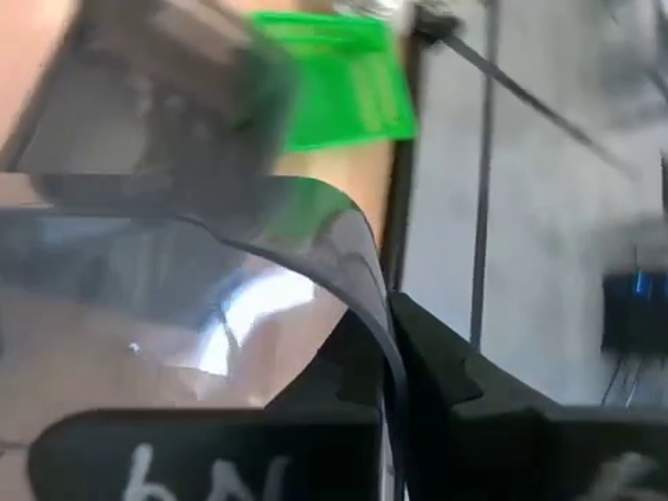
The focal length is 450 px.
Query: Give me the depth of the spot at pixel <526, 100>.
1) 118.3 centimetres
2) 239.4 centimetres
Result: 2) 239.4 centimetres
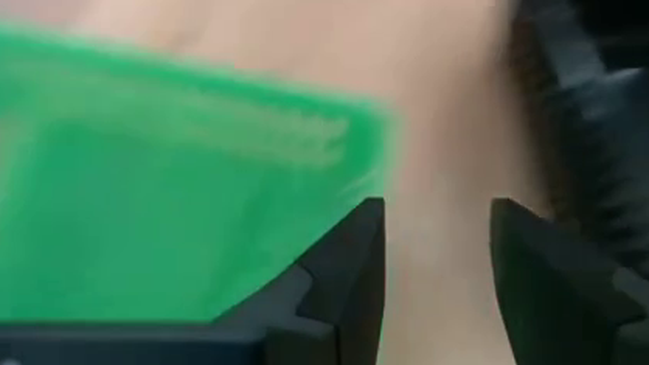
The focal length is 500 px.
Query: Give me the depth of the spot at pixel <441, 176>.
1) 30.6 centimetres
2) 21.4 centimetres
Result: 2) 21.4 centimetres
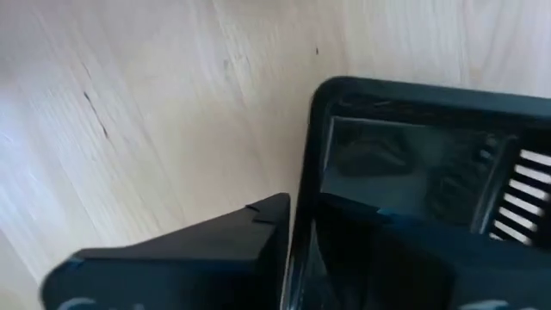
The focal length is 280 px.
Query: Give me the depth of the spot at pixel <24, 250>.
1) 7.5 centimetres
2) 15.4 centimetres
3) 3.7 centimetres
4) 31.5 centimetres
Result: 2) 15.4 centimetres
